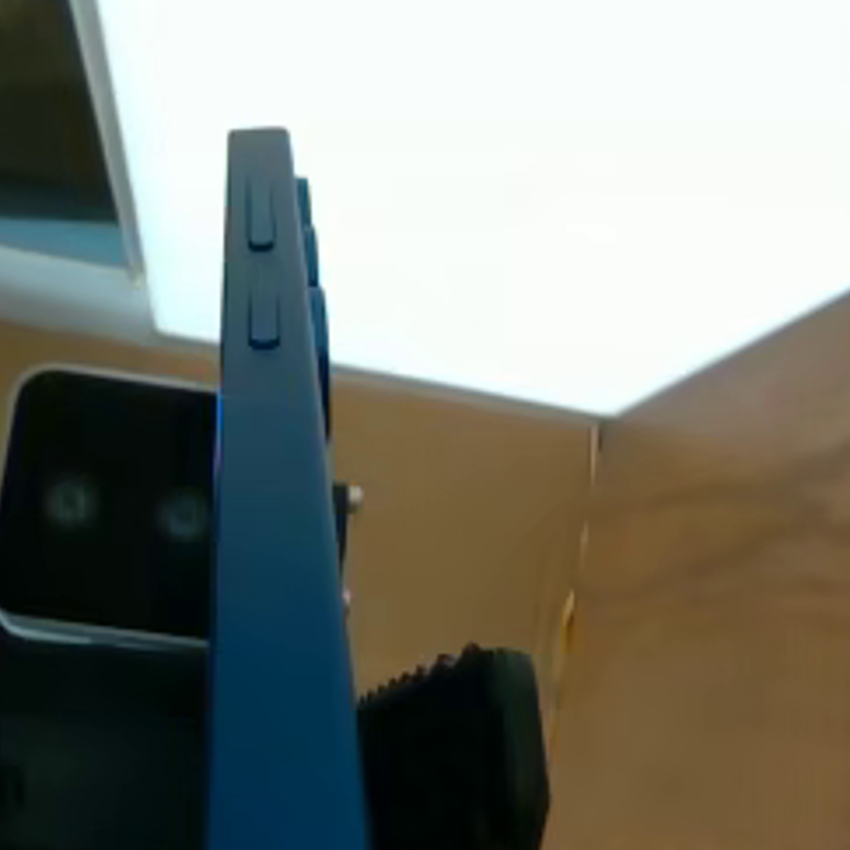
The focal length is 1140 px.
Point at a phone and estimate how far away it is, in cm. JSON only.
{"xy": [96, 557], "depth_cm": 17.8}
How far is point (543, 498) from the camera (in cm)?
88.8
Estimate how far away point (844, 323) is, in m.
0.531
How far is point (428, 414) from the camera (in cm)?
89.9
